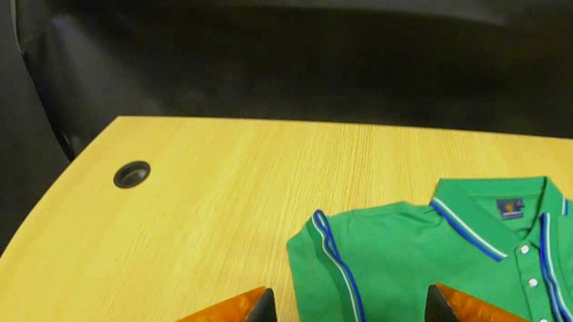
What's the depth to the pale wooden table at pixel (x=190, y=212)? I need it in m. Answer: approximately 0.325 m
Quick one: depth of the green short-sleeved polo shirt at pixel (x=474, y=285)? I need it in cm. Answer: approximately 19.7 cm
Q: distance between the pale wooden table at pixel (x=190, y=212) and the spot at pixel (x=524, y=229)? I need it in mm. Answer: approximately 372 mm
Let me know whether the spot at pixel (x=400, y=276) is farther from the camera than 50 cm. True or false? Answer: false
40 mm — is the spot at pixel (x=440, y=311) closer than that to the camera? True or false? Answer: false
